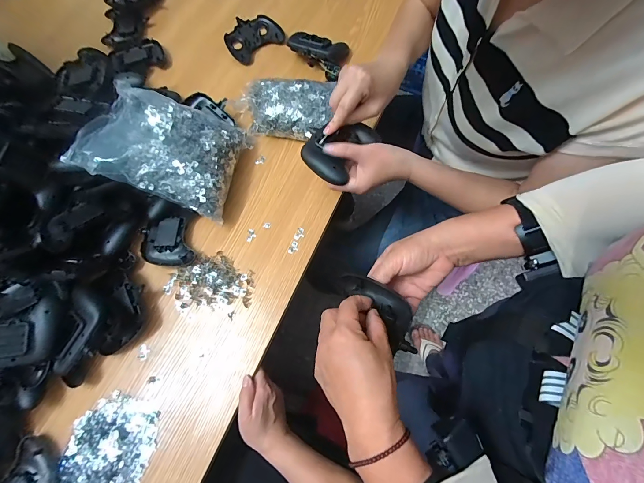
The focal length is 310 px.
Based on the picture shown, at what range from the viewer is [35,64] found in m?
0.64

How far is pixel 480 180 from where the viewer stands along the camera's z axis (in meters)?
0.48

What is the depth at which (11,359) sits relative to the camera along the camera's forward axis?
423mm

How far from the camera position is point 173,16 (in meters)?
0.72

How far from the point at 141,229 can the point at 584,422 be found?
0.59 meters

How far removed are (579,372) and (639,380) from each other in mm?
25

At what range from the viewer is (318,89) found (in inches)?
22.13

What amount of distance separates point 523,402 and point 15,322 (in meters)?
0.62

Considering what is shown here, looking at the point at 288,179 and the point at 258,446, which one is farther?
the point at 288,179

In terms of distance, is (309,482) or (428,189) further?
(428,189)

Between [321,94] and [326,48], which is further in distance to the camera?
[326,48]

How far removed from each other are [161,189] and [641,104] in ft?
1.91

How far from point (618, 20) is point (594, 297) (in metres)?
0.27

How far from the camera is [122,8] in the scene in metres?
0.71

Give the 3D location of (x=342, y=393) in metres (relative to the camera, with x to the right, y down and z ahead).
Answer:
(0.019, 0.135, 0.276)

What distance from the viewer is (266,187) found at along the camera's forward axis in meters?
0.57

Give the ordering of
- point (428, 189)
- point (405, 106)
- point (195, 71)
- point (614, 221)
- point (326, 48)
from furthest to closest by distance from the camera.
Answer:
point (405, 106) > point (195, 71) > point (326, 48) > point (428, 189) > point (614, 221)

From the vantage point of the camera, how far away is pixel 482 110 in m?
0.41

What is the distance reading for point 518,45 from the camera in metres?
0.35

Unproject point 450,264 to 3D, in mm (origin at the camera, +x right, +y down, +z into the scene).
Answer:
(147, 26, 350)

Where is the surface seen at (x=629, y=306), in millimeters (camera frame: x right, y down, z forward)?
(161, 34, 159)

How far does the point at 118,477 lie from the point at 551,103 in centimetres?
71.6

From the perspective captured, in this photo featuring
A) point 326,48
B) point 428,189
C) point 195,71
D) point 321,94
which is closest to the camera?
point 428,189
